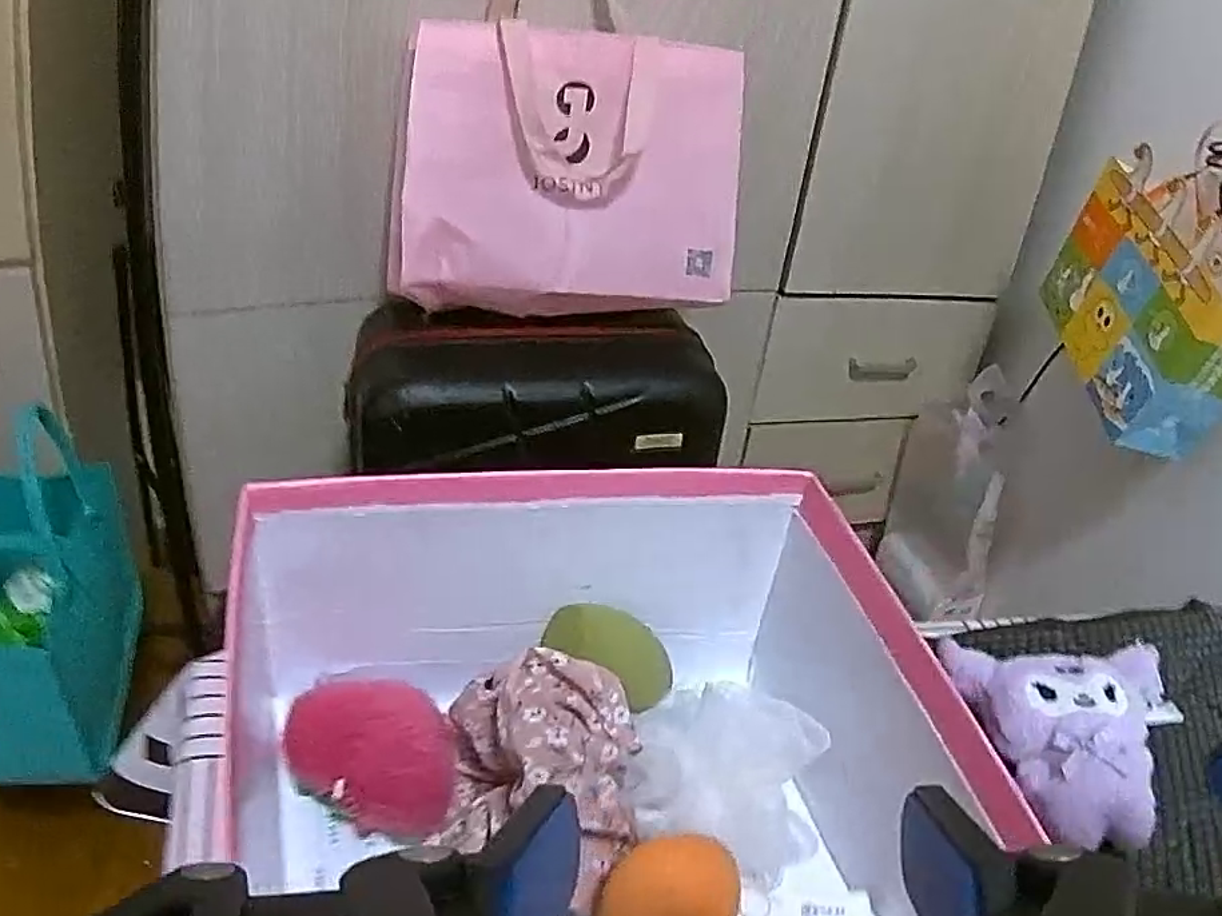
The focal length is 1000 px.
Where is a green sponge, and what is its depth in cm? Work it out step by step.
Position in the image: (608, 649)
Edges: (558, 609), (670, 689)
Apparent size = √((670 - 558)² + (689 - 609)²) = 138 px
Physical size ≈ 5.1 cm
Distance = focal length × physical size / apparent size = 1000 × 5.1 / 138 = 37.0 cm
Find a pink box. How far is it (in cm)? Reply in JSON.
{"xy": [505, 489], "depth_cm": 32.7}
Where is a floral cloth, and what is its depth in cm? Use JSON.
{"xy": [541, 747], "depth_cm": 28.9}
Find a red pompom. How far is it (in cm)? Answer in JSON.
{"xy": [367, 749], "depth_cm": 31.2}
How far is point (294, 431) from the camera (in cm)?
102.5
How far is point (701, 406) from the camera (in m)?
0.94
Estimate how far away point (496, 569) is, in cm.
34.5
